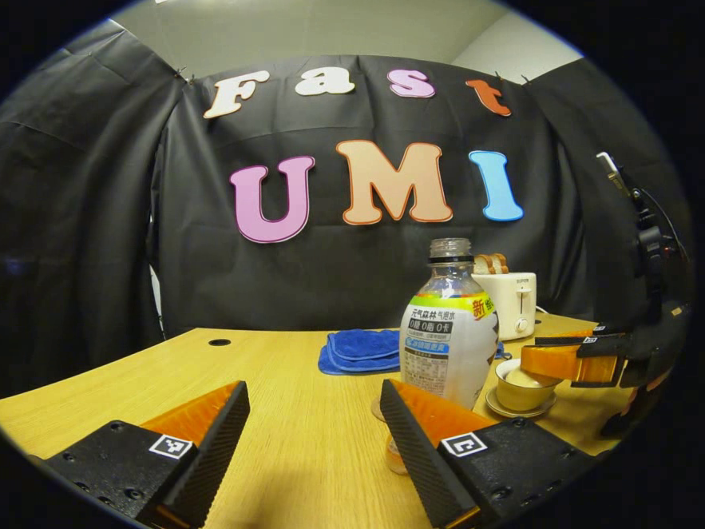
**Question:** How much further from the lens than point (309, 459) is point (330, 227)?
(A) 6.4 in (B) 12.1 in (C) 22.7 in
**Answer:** (C) 22.7 in

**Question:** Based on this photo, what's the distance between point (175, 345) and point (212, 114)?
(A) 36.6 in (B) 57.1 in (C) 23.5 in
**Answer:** (A) 36.6 in

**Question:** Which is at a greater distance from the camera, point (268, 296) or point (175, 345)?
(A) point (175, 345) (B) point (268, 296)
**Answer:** (B) point (268, 296)

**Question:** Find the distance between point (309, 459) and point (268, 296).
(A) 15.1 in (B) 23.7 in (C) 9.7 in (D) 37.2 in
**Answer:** (B) 23.7 in

